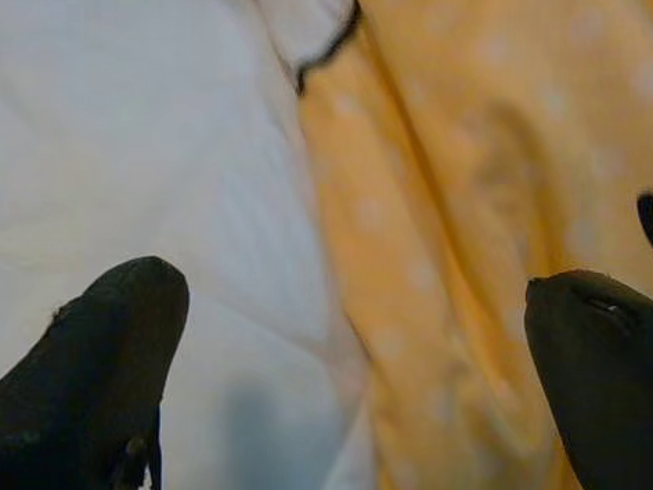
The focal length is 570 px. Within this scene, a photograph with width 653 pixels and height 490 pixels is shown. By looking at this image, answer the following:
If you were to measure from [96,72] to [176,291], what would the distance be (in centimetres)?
21.8

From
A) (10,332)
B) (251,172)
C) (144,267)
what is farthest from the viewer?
(251,172)

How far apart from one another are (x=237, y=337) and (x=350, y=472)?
0.07 meters

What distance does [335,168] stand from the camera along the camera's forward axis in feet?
0.79

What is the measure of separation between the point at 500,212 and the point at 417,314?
0.05m

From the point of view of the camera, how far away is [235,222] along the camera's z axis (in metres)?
0.23

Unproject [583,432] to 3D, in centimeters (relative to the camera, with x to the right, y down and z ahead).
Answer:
(3.9, 2.8, 8.5)

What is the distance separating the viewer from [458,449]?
8.03 inches

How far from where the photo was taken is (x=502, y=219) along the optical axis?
0.21 m

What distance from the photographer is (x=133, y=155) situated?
0.24 metres

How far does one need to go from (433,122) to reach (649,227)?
8.4cm

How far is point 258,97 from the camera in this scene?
26.8 centimetres

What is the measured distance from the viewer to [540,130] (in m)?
0.20

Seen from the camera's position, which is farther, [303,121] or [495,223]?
[303,121]

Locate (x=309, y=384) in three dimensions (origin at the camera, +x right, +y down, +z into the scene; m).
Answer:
(-0.007, 0.054, 0.216)

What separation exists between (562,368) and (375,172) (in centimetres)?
14.6

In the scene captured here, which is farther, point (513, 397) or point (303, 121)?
point (303, 121)

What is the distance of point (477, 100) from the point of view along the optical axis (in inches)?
8.15

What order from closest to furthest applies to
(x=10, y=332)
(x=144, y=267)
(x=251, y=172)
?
1. (x=144, y=267)
2. (x=10, y=332)
3. (x=251, y=172)

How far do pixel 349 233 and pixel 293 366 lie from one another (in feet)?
0.19

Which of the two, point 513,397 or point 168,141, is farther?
point 168,141

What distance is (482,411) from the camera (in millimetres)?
208

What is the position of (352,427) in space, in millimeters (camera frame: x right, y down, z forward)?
(10, 71, 220)
